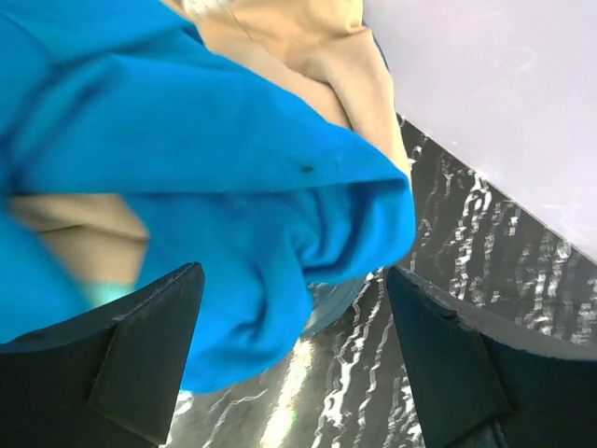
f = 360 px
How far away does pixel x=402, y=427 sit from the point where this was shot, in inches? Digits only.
16.0
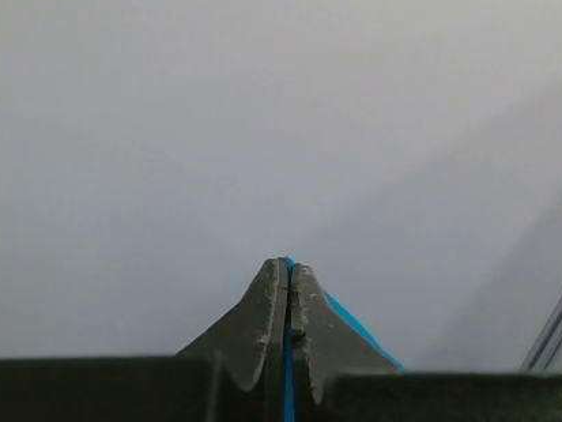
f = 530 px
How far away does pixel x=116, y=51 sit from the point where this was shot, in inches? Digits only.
15.7
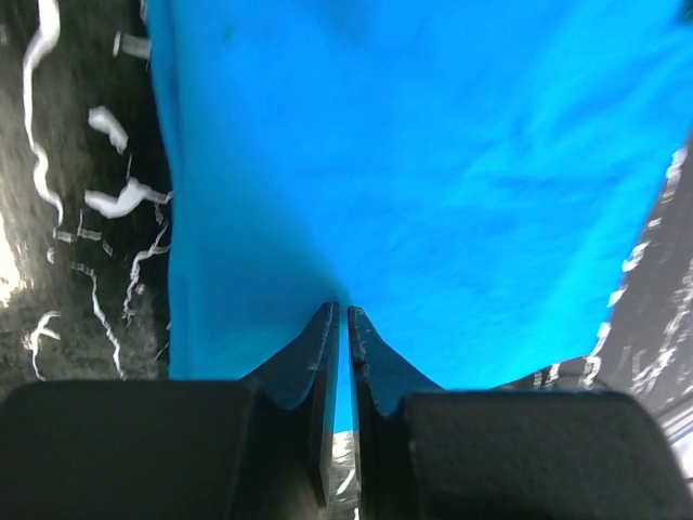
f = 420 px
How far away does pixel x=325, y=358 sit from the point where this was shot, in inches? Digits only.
4.2
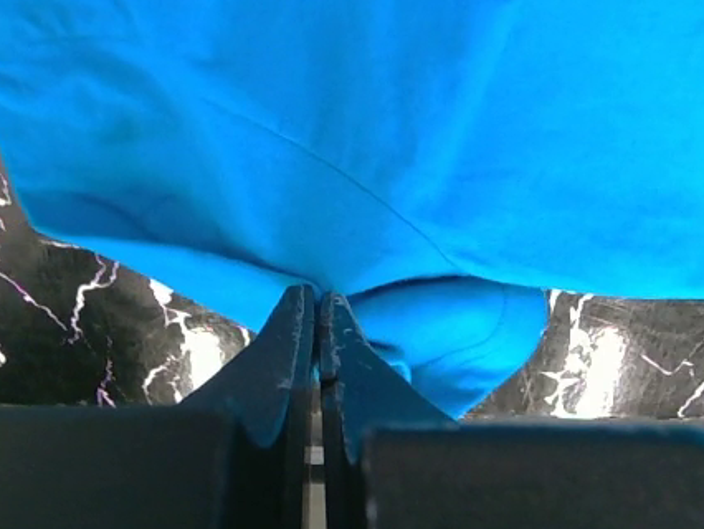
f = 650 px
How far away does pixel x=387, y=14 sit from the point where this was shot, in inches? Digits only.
7.1
